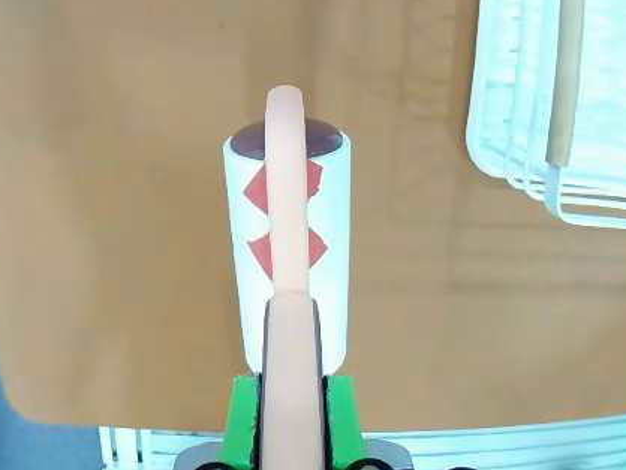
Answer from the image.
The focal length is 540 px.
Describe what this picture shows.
A gripper with a pale, beige finger and green parts at its base is over a white cylindrical object with red diamond shapes and a dark end, lying or standing on a brown surface with a white wire basket nearby.
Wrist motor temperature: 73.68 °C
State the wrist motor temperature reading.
The wrist motor temperature is 73.68 °C.
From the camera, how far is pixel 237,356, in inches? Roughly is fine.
about 17 inches
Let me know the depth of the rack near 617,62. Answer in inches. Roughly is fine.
about 15 inches
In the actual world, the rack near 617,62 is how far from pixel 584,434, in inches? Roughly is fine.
about 20 inches
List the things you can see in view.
A white cylindrical object with red marks, a white wire basket with a tan handle, a brown surface, and part of a gripper with green pieces are in view.
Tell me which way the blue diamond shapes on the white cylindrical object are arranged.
The diamond shapes are red, not blue, and they are arranged one above the other in the picture.
